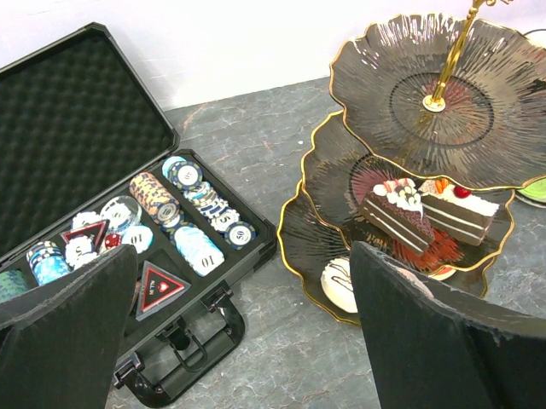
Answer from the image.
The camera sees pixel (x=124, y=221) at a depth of 46.7 cm.
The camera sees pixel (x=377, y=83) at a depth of 28.9 cm.
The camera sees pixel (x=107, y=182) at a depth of 51.3 cm.
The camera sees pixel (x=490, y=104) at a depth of 28.4 cm.
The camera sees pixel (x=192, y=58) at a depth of 63.4 cm.
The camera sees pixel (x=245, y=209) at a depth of 47.4 cm.
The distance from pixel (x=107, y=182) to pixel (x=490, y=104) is 46.3 cm.
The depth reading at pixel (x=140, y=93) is 53.1 cm.
